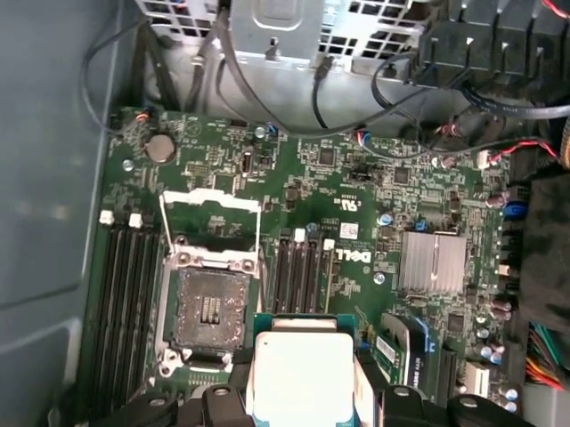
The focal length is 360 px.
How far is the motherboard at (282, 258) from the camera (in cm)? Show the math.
Physical size ≈ 30.4 cm
Opposite edges: (91, 263), (499, 253)
Size in the image = √((499 - 91)² + (263 - 253)²) = 408 px
Distance from the camera = focal length · physical size / size in the image = 360 · 30.4 / 408 = 26.8 cm
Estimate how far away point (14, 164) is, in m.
0.174
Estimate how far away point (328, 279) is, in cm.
26.0
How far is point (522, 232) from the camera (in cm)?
25.3
